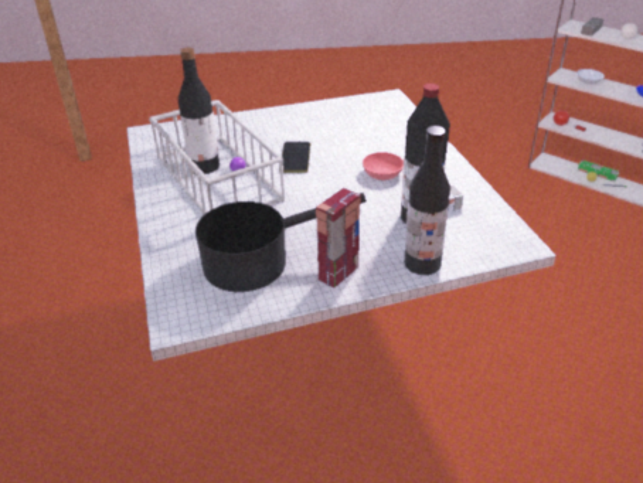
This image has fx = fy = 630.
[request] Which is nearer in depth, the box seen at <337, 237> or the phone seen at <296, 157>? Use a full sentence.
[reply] In the depth comparison of the box seen at <337, 237> and the phone seen at <296, 157>, the closer one is the box.
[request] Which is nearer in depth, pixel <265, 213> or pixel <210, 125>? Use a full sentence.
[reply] In the depth comparison of pixel <265, 213> and pixel <210, 125>, the closer one is pixel <265, 213>.
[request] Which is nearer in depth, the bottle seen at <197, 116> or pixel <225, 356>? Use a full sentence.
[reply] In the depth comparison of the bottle seen at <197, 116> and pixel <225, 356>, the closer one is the bottle seen at <197, 116>.
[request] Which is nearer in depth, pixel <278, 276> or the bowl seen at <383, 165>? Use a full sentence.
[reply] In the depth comparison of pixel <278, 276> and the bowl seen at <383, 165>, the closer one is pixel <278, 276>.
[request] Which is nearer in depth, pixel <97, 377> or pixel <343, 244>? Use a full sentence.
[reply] In the depth comparison of pixel <97, 377> and pixel <343, 244>, the closer one is pixel <343, 244>.
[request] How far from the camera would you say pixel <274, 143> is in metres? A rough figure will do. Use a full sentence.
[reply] The camera sees pixel <274, 143> at a depth of 1.6 meters.
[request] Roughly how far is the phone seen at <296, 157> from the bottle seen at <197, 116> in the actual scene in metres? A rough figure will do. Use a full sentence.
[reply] Going straight from the phone seen at <296, 157> to the bottle seen at <197, 116> covers 0.3 meters.
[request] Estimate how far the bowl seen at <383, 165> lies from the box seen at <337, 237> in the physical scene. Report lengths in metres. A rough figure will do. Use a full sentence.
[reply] The straight-line distance between the box seen at <337, 237> and the bowl seen at <383, 165> is 0.5 meters.
